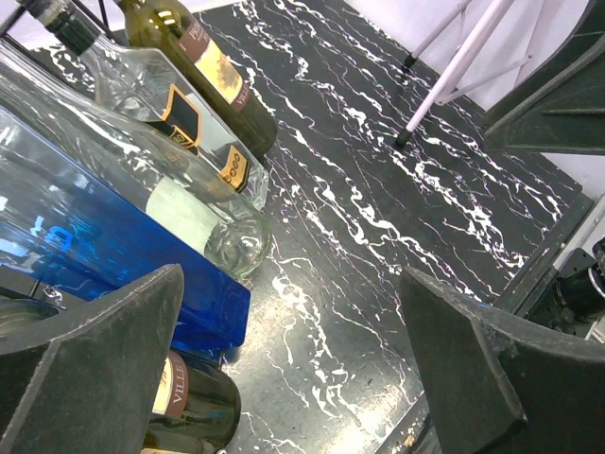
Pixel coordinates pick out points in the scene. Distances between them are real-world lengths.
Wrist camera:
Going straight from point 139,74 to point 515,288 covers 524 mm.
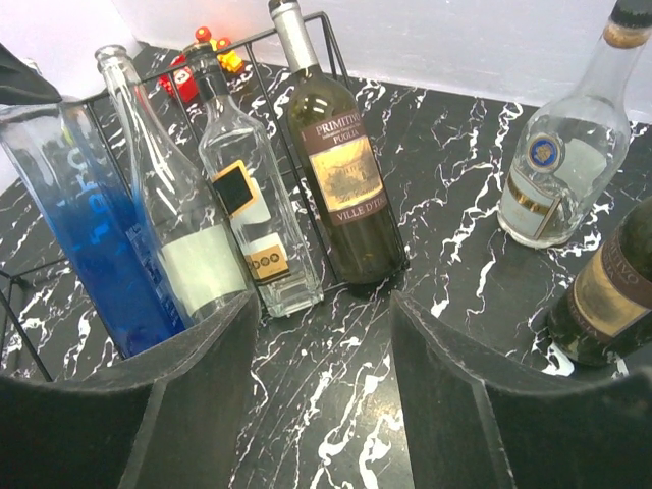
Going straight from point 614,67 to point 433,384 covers 322 mm.
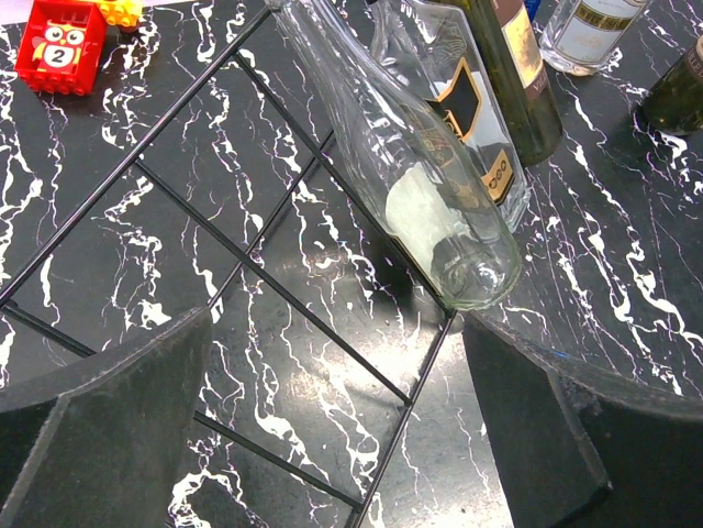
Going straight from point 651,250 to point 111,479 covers 520 mm.
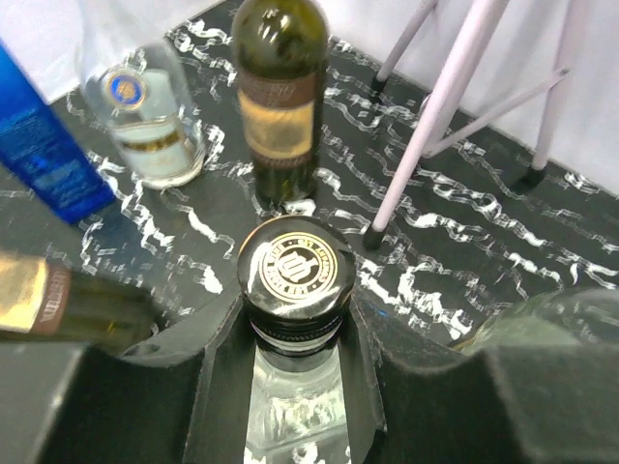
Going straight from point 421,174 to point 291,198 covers 159 mm.
